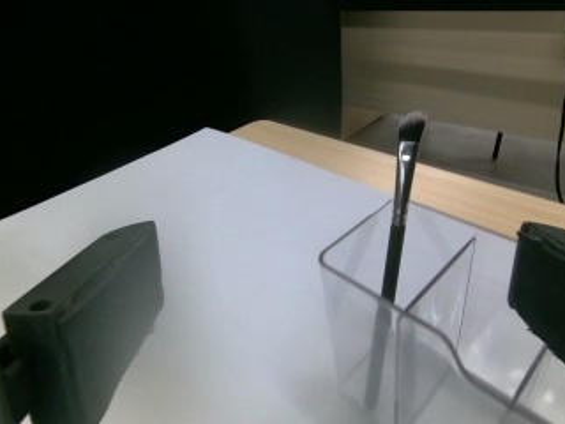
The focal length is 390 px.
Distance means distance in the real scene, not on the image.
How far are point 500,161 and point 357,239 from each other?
1663mm

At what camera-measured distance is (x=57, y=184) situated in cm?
76.3

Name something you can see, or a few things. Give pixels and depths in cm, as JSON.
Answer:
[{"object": "makeup brush", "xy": [391, 257], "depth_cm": 18.0}]

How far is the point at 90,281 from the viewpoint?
0.068 meters

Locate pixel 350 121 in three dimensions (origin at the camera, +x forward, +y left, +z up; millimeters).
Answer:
(1899, -340, 455)

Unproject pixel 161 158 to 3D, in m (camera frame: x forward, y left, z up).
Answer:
(0.523, 0.162, 0.073)

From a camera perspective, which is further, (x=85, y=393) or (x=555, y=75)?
(x=555, y=75)

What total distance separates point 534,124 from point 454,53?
1.140ft

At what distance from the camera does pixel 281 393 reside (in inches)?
8.77

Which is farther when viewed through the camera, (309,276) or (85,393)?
(309,276)

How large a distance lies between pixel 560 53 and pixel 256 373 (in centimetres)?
127.5

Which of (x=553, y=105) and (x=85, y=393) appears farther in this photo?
(x=553, y=105)

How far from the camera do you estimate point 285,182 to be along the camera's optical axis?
0.416m

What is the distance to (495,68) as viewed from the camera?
1188mm

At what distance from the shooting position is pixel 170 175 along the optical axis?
1.561ft

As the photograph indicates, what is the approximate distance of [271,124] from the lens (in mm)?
621

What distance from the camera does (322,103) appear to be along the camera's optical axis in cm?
126.4

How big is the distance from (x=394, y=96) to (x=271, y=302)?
1.406 meters
